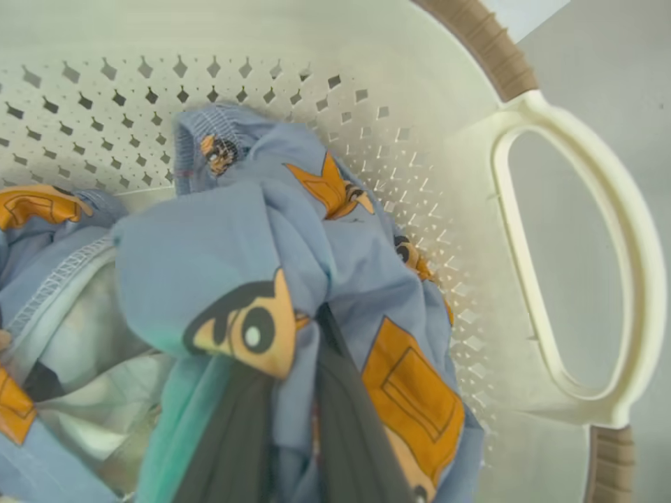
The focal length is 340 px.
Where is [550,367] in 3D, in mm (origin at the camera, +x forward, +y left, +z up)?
(123, -72, -39)

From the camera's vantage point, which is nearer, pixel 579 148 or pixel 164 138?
pixel 579 148

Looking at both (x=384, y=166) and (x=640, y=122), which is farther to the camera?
(x=640, y=122)

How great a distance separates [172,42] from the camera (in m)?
0.10

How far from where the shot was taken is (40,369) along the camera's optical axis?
0.393 ft

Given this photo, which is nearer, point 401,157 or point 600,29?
point 401,157

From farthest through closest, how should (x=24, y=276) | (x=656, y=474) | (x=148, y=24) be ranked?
(x=656, y=474)
(x=24, y=276)
(x=148, y=24)

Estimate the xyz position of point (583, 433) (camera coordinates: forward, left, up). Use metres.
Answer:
(0.116, -0.080, -0.059)

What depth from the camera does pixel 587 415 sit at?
115 mm

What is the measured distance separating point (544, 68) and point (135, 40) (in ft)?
1.29

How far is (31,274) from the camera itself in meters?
0.13

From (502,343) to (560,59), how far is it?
1.236ft

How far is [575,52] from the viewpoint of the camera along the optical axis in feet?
1.26

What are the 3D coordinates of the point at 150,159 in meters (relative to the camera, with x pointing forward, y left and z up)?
(0.154, 0.087, 0.043)

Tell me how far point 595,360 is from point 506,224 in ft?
0.92

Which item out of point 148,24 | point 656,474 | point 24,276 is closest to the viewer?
point 148,24

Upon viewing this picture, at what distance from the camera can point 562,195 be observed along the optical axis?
0.34 meters

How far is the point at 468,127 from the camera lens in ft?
0.39

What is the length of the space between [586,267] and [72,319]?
0.39 metres

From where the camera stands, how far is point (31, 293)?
0.12m

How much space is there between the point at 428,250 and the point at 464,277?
19 mm

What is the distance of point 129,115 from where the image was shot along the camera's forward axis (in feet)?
0.41

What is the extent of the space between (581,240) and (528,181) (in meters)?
0.08
